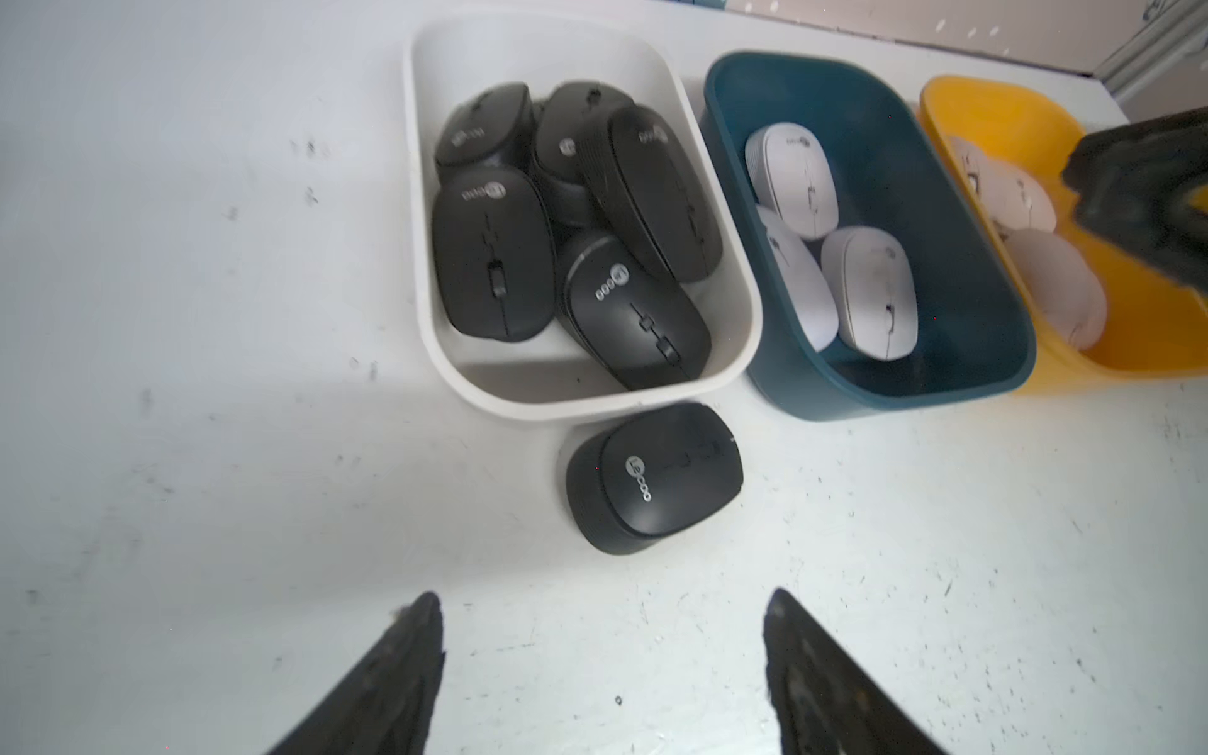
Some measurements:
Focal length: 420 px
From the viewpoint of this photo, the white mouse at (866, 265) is 28.9 centimeters away.
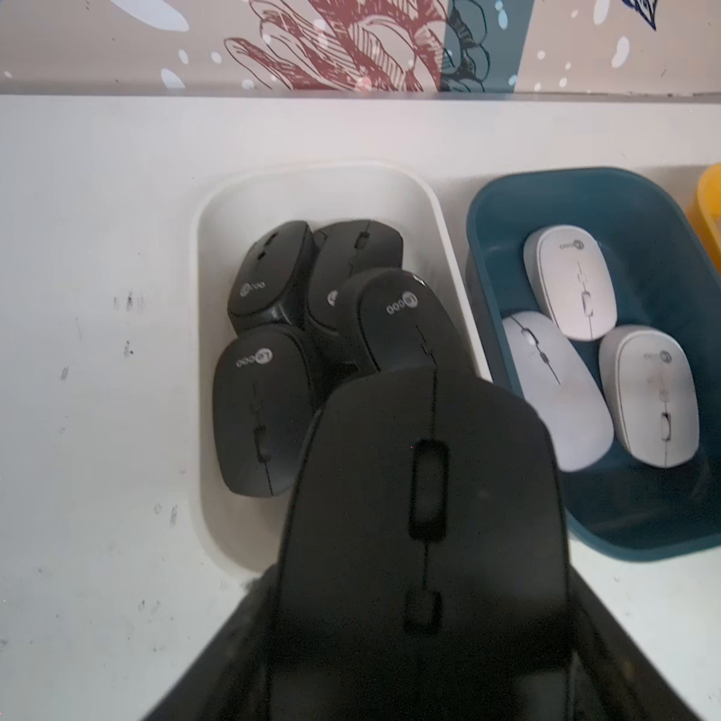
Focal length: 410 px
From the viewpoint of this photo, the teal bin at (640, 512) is 27.0 centimeters away.
